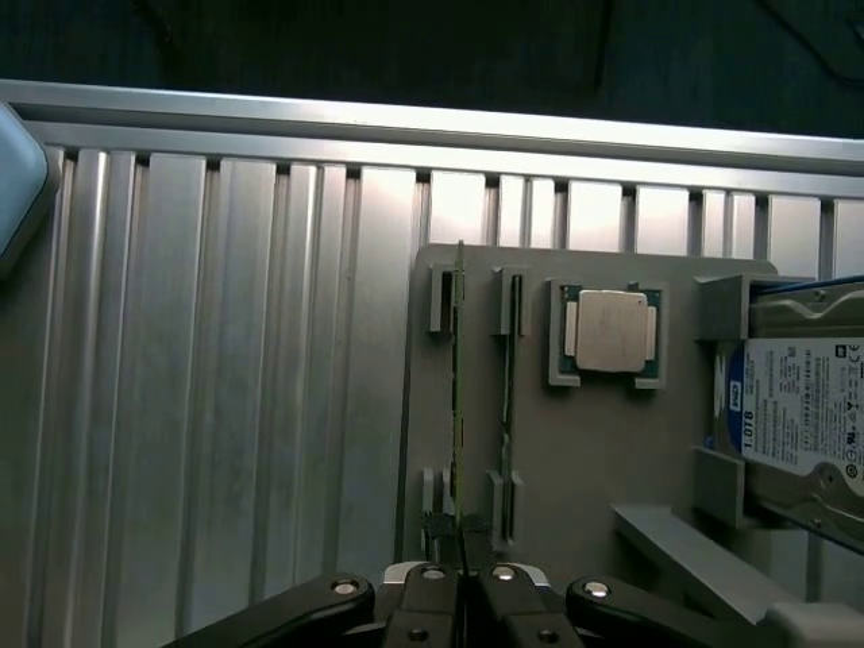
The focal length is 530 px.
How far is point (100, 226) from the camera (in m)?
0.296
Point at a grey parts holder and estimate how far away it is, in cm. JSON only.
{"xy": [601, 444], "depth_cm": 29.4}
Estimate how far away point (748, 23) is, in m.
1.234
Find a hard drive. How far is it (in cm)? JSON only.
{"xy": [787, 412], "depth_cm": 23.4}
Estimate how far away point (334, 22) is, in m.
1.170
